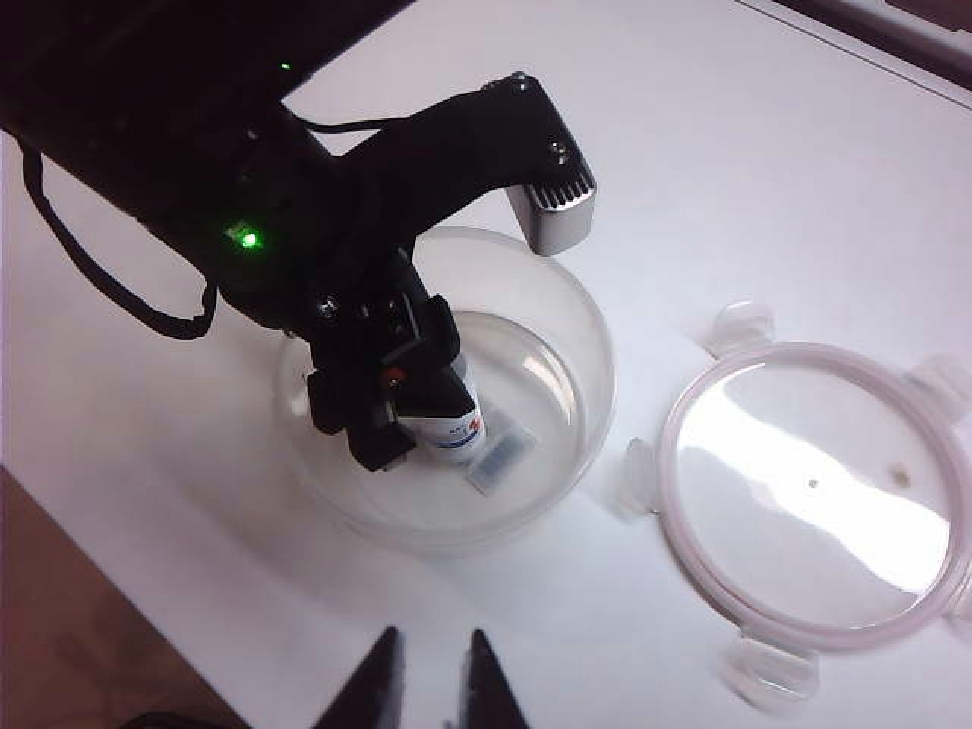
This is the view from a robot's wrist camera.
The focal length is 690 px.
(1) Where does the lid at [819, 509] sit, left or right, with respect to the gripper? Answer in a sentence.
Solution: Aligning the TCP with the lid at [819, 509] requires a shift to the right.
(2) please estimate depth for the lid at [819, 509]
(in meters) Answer in a sentence.
Solution: The camera's distance to the lid at [819, 509] comes out to 0.345 m.
